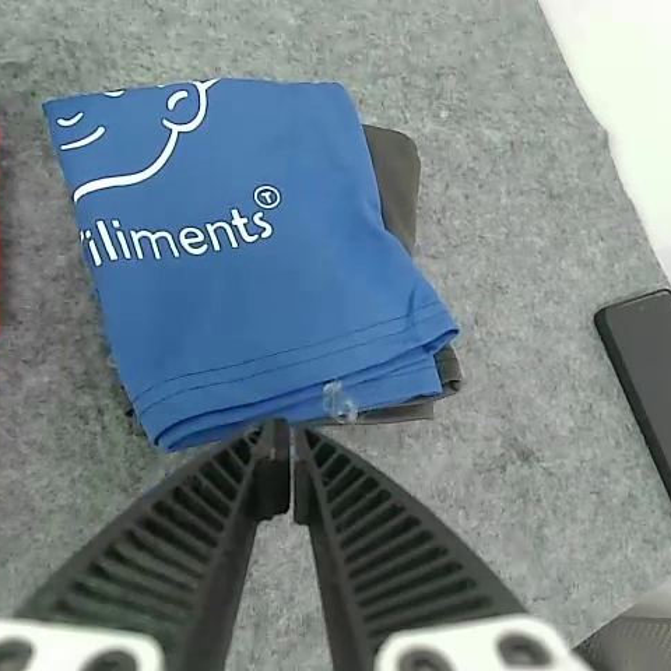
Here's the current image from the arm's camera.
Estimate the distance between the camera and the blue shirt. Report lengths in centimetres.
Around 27.8 cm
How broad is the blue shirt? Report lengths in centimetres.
Around 13.8 cm
